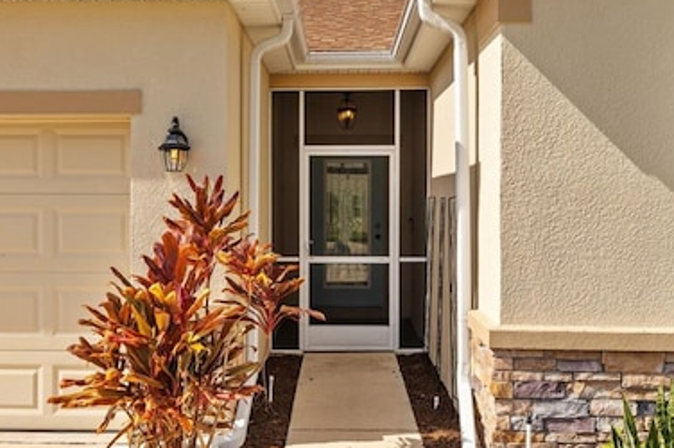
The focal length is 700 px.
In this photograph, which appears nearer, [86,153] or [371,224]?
[86,153]

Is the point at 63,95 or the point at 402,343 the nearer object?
the point at 63,95

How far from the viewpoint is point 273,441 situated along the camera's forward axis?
17.9ft

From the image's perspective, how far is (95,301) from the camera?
560 centimetres

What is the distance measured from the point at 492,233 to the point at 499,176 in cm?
44

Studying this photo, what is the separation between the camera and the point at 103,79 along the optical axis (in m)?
5.39

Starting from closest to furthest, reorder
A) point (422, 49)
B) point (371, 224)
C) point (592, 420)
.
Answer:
point (592, 420) → point (422, 49) → point (371, 224)

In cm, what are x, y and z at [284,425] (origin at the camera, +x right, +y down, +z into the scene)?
(-44, 167, 587)

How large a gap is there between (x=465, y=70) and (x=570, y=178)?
4.37 ft

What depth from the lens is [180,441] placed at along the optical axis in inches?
183

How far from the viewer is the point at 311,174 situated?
864 centimetres

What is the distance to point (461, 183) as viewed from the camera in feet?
18.5

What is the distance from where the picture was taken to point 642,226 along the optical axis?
4808mm

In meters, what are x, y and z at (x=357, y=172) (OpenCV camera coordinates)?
(0.25, -0.63, 8.65)

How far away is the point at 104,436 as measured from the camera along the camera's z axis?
18.1ft

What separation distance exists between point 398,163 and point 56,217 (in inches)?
169

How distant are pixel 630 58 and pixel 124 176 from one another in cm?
383

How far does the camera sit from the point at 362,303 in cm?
864

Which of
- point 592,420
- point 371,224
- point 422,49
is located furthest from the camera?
point 371,224

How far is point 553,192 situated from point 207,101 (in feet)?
8.68

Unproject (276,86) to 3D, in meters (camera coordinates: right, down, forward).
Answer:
(-0.72, -1.64, 8.39)

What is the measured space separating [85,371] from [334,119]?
439 centimetres

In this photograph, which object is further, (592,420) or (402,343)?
(402,343)
